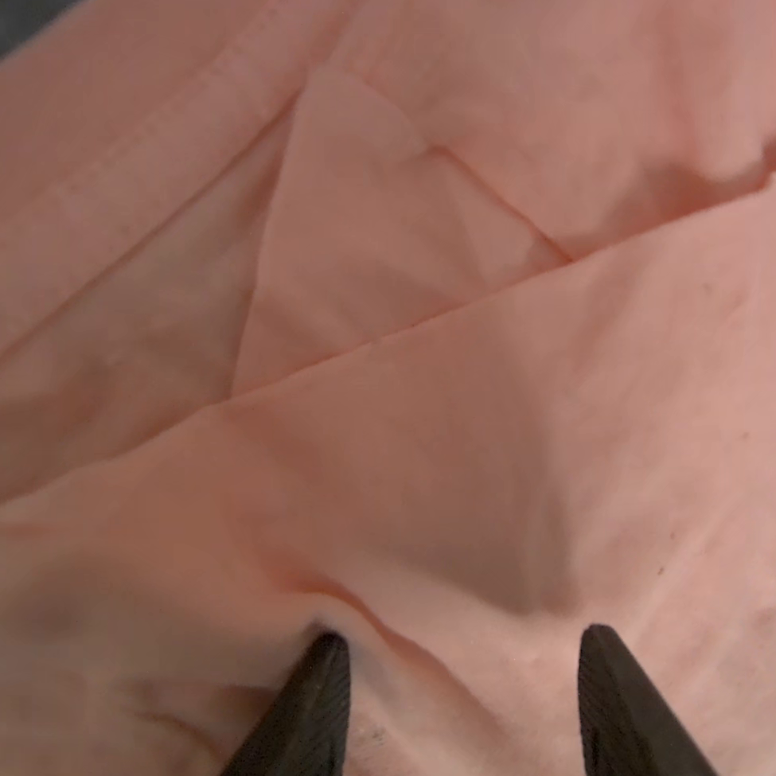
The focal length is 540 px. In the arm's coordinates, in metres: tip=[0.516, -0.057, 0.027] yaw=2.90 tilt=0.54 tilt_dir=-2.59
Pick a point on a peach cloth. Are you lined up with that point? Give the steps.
Peach cloth: pixel (403, 296)
Spot straight below the gripper: (449, 654)
Offset right in the image ≈ -0.007 m
Offset up in the image ≈ 0.062 m
Image right, in the arm's axes = (cos(yaw), sin(yaw)) = (cos(2.90), sin(2.90)) = (-0.971, 0.239)
Image up, in the arm's axes = (-sin(yaw), cos(yaw)) = (-0.239, -0.971)
Move = offset right × image right + offset up × image up = -0.007 × (-0.971, 0.239) + 0.062 × (-0.239, -0.971) = (-0.008, -0.062) m
Goal = tip + move = (0.516, -0.057) + (-0.008, -0.062) = (0.508, -0.119) m
Length of the move = √((-0.008)² + (-0.062)²) = 0.063 m
Lined up (within 0.02 m)? 0.063 ≥ 0.02, so no
